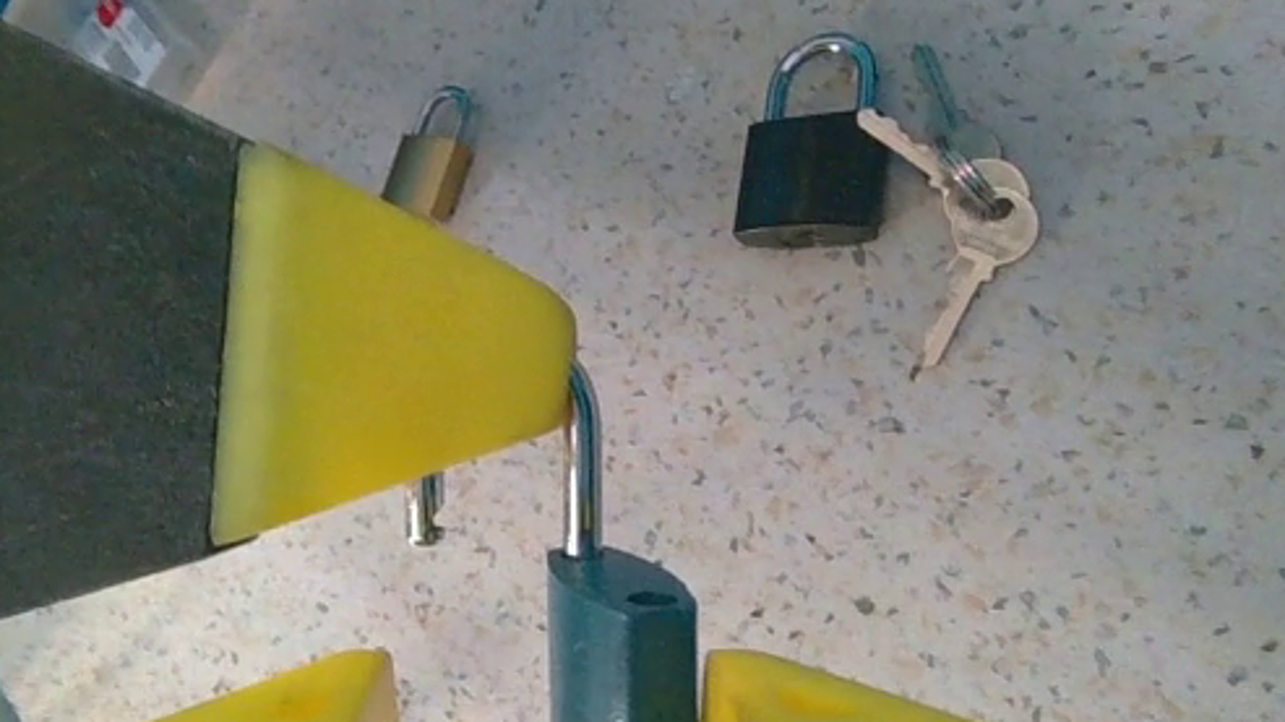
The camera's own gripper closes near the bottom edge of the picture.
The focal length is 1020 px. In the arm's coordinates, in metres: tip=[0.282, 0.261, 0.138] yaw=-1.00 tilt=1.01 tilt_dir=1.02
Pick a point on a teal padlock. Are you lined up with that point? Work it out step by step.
Teal padlock: at (624, 692)
Going straight down, the gripper lands at: (548, 702)
Gap right in the picture ~ 0.009 m
Gap up in the picture ~ 0.000 m
Picture right, in the arm's axes = (cos(yaw), sin(yaw)) = (cos(-1.00), sin(-1.00)) = (0.540, -0.841)
Picture up, in the arm's axes = (-sin(yaw), cos(yaw)) = (0.841, 0.540)
Move = gap right * picture right + gap up * picture up = 0.009 * (0.540, -0.841) + 0.000 * (0.841, 0.540) = (0.005, -0.008) m
New position = tip + move = (0.282, 0.261) + (0.005, -0.008) = (0.287, 0.253) m
Length of the move = sqrt(0.005**2 + (-0.008)**2) = 0.009 m
Lined up (within 0.02 m)? 0.009 < 0.02, so yes
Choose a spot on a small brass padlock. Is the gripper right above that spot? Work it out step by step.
Small brass padlock: at (433, 165)
Going straight down, the gripper lands at: (548, 702)
Gap right in the picture ~ -0.117 m
Gap up in the picture ~ 0.157 m
Picture right, in the arm's axes = (cos(yaw), sin(yaw)) = (cos(-1.00), sin(-1.00)) = (0.540, -0.841)
Picture up, in the arm's axes = (-sin(yaw), cos(yaw)) = (0.841, 0.540)
Move = gap right * picture right + gap up * picture up = -0.117 * (0.540, -0.841) + 0.157 * (0.841, 0.540) = (0.069, 0.183) m
New position = tip + move = (0.282, 0.261) + (0.069, 0.183) = (0.351, 0.444) m
Length of the move = sqrt(0.069**2 + 0.183**2) = 0.196 m
Lined up (within 0.02 m)? 0.196 >= 0.02, so no
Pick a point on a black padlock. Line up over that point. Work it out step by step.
Black padlock: at (809, 170)
Going straight down, the gripper lands at: (548, 702)
Gap right in the picture ~ -0.005 m, after correcting for the viewing angle (in raw pixels, the point is right of the landing spot)
Gap up in the picture ~ 0.114 m
Picture right, in the arm's axes = (cos(yaw), sin(yaw)) = (cos(-1.00), sin(-1.00)) = (0.540, -0.841)
Picture up, in the arm's axes = (-sin(yaw), cos(yaw)) = (0.841, 0.540)
Move = gap right * picture right + gap up * picture up = -0.005 * (0.540, -0.841) + 0.114 * (0.841, 0.540) = (0.093, 0.066) m
New position = tip + move = (0.282, 0.261) + (0.093, 0.066) = (0.375, 0.327) m
Length of the move = sqrt(0.093**2 + 0.066**2) = 0.114 m
Already lined up (within 0.02 m)? 0.114 >= 0.02, so no
